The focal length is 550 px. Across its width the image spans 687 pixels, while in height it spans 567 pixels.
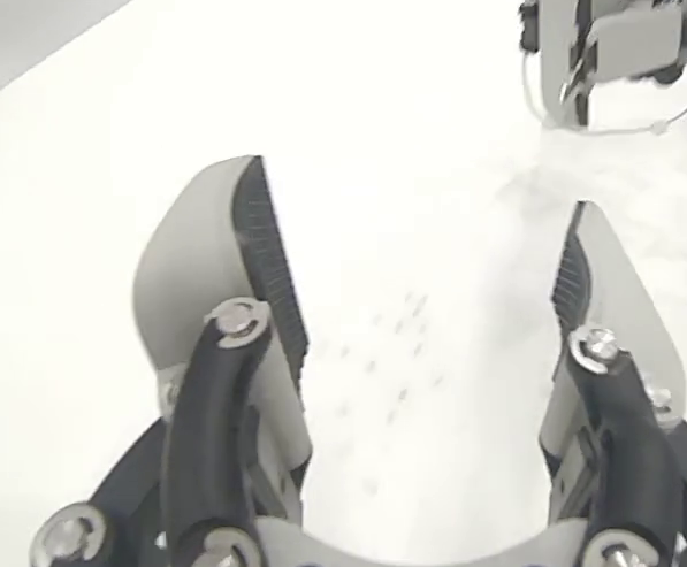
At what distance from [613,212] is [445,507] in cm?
26.9

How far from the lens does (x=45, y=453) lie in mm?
293

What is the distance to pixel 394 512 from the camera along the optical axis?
0.932 ft

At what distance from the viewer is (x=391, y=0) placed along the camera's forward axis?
0.572m

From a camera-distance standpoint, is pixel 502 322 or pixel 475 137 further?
pixel 475 137

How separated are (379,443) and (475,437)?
54 millimetres

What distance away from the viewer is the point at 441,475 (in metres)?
0.295

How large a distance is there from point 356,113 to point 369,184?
0.085 meters

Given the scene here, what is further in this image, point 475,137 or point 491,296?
point 475,137

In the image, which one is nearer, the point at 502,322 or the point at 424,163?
the point at 502,322

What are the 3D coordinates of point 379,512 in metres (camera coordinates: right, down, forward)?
(0.018, 0.112, 0.284)

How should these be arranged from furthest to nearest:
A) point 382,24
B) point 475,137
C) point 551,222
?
1. point 382,24
2. point 475,137
3. point 551,222

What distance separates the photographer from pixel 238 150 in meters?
0.419

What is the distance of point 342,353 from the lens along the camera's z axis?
33.0 centimetres

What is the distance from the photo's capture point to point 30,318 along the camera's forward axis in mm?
333

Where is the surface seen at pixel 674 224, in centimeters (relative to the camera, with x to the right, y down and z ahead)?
(27.1, -4.5, 41.4)

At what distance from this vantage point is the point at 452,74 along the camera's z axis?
1.646 ft

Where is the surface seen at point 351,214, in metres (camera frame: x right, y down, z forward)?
(0.006, -0.049, 0.391)

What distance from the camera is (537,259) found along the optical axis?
0.380 meters

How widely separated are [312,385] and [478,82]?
1.112 feet

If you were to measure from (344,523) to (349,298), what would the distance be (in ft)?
0.420

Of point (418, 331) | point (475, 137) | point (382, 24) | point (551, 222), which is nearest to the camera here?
point (418, 331)

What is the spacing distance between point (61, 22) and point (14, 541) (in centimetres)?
183.7
